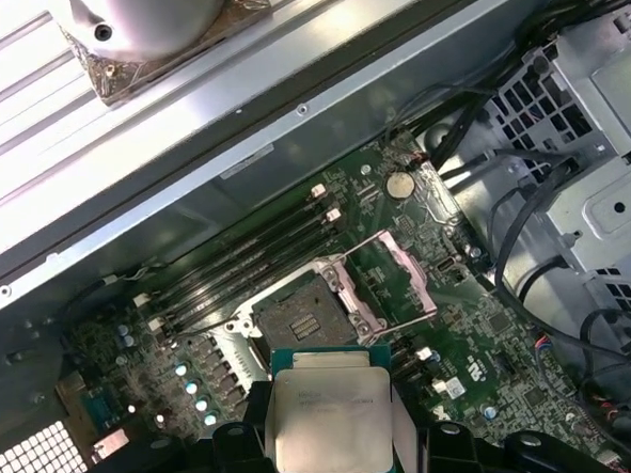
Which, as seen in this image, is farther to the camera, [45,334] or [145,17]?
[145,17]

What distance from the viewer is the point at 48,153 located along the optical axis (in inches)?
13.69

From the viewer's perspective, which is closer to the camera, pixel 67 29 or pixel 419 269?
pixel 419 269

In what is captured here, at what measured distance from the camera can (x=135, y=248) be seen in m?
0.245

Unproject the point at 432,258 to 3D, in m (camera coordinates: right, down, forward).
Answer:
(0.086, 0.017, 0.313)

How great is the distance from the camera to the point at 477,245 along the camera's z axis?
0.313 meters

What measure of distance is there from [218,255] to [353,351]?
0.172 m

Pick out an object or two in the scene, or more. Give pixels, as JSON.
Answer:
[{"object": "cpu cover", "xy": [405, 266]}]

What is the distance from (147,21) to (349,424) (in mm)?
302

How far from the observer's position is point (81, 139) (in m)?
0.348

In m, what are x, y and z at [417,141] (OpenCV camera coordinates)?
(0.081, -0.075, 0.338)

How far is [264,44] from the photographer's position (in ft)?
1.151

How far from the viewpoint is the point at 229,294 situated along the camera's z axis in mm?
310

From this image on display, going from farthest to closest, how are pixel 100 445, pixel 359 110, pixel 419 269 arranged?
1. pixel 100 445
2. pixel 419 269
3. pixel 359 110

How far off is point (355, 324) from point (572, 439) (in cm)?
17.6

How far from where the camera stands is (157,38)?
1.048 feet

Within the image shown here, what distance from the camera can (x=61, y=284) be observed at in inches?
8.76

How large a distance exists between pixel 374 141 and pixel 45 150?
0.272m
